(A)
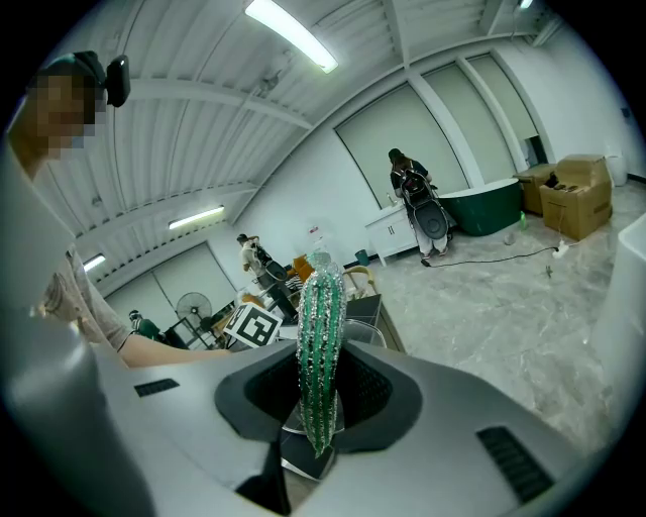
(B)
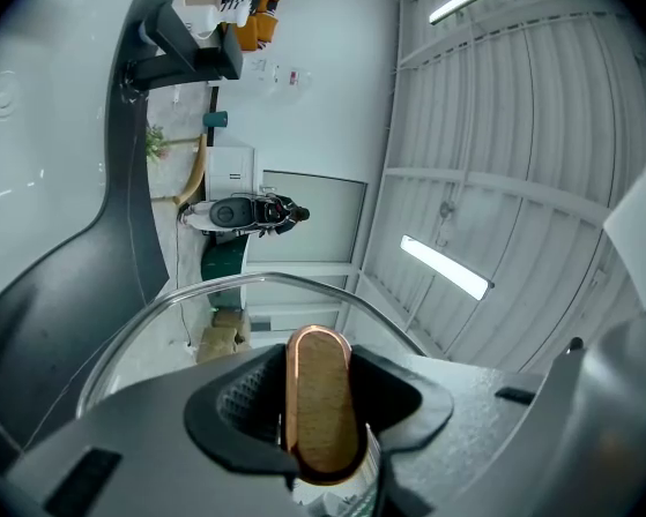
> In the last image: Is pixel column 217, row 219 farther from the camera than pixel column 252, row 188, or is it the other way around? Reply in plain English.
That would be pixel column 252, row 188.
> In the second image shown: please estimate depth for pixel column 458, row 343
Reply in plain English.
Its depth is about 157 cm.
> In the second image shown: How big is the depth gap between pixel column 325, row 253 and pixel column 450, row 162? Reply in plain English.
Pixel column 325, row 253 is farther by 170 cm.
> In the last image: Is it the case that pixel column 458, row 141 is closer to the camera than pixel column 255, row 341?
Yes
